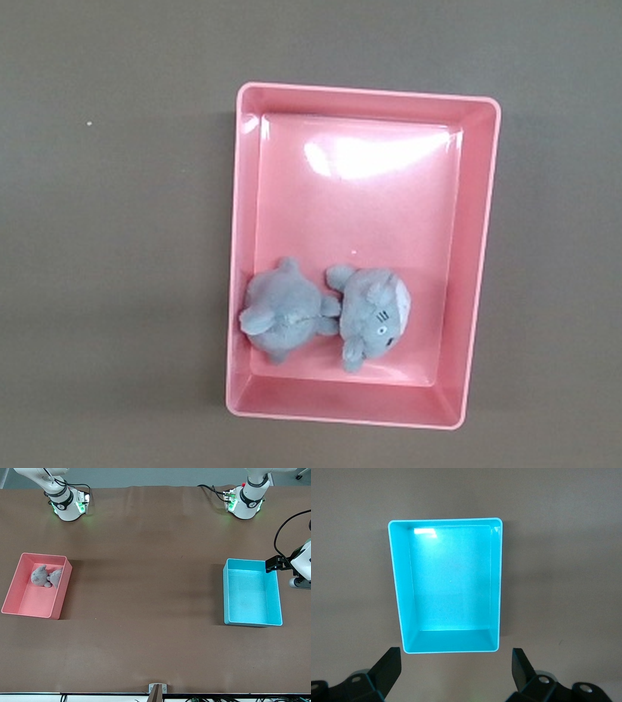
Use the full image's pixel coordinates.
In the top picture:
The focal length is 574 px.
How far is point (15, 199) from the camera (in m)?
0.640
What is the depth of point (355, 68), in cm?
60.5
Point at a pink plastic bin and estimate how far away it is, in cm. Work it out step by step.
Position in the image: (479, 258)
Edges: (347, 423), (369, 90)
Span in pixels = √((369 − 347)² + (423 − 90)²) = 334 px
Physical span ≈ 32.6 cm
Distance = focal length × physical span / span in pixels = 574 × 32.6 / 334 = 56.0 cm
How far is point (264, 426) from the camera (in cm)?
68.7
